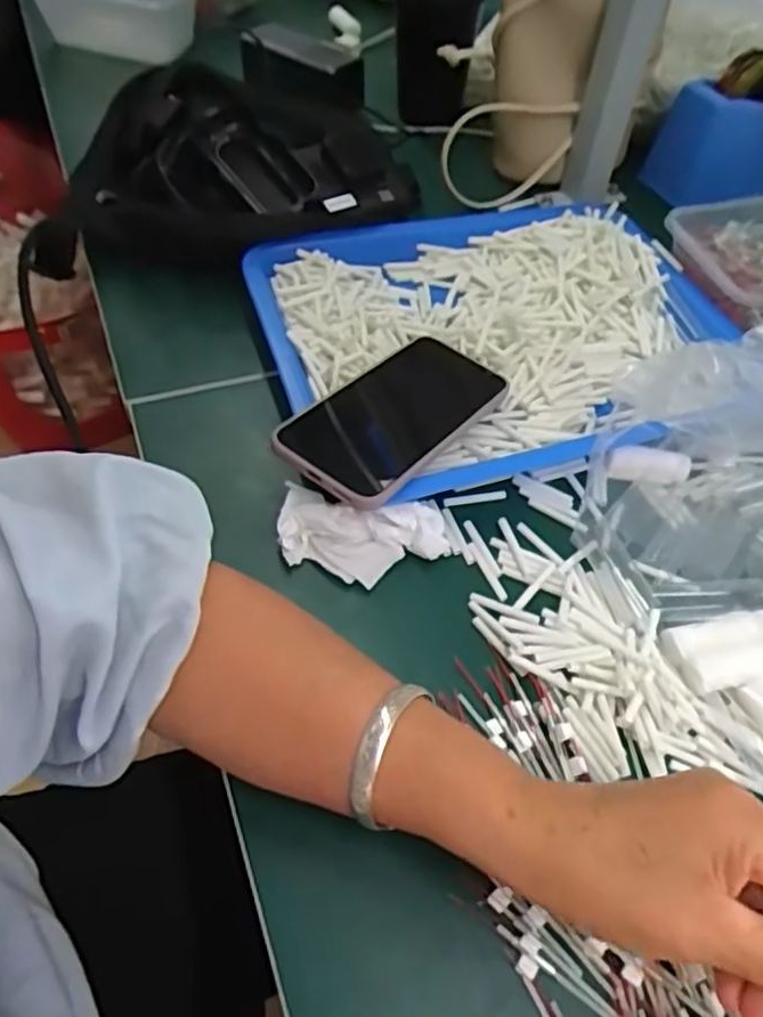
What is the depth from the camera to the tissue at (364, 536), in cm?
39.8
